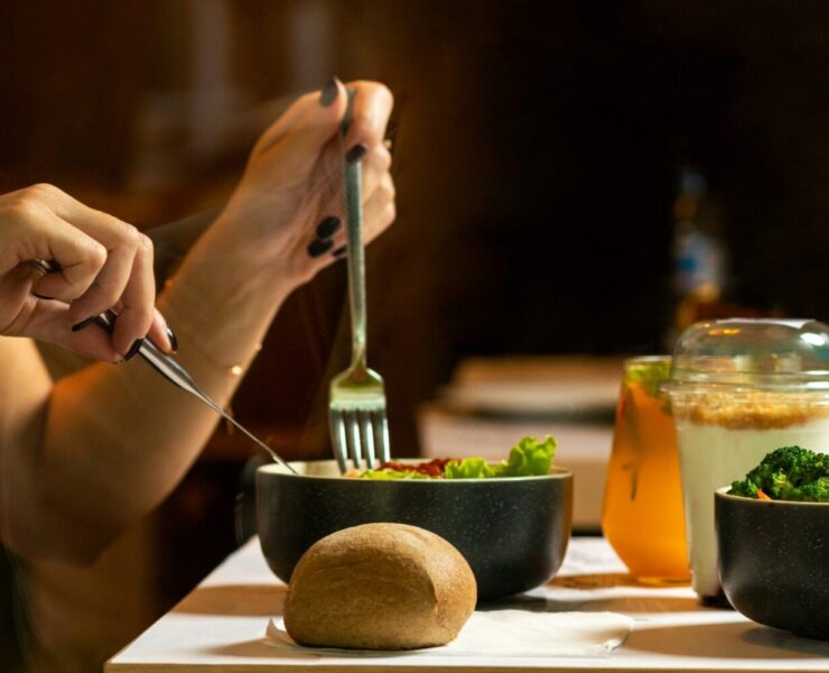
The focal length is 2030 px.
Of the round bun and the blurred bottle, which sits deeper in the scene?
the blurred bottle
Of the white napkin and the drinking glass, which sits deeper in the scene?
the drinking glass
Of the black ceramic bowl located at <445, 508> and the point at <552, 173>, which sits deeper in the scene?
the point at <552, 173>
Of the fork and the point at <248, 277>, which sits deeper in the scene?
the point at <248, 277>
Of the point at <649, 52> and the point at <222, 294>, which sits deeper in the scene?
the point at <649, 52>
I'd like to know the distance between the round bun located at <379, 589> and the black ceramic bowl located at <445, 508>.
0.11 meters
